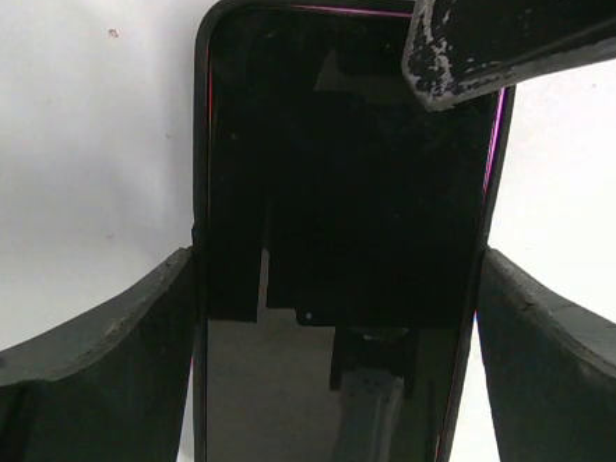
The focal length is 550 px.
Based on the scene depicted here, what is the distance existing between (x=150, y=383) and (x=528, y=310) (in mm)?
73

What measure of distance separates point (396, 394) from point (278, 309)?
0.039m

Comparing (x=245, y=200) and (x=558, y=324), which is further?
(x=245, y=200)

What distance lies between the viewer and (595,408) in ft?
0.251

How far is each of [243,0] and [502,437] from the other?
117 millimetres

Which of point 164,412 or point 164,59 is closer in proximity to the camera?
point 164,412

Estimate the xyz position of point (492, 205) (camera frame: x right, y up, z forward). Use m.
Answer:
(0.046, 0.006, 0.134)

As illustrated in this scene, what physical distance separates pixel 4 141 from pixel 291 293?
0.286ft

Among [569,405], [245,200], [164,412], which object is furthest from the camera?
[245,200]

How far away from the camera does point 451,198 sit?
0.131 meters

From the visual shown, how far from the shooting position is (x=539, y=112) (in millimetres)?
150

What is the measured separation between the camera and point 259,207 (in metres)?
0.135

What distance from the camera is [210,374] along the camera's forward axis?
14.8 cm

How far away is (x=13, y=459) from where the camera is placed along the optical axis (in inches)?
2.56

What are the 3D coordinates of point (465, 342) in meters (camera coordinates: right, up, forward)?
(0.041, -0.029, 0.143)

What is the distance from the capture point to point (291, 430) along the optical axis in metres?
0.152

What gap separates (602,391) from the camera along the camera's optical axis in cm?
7.4
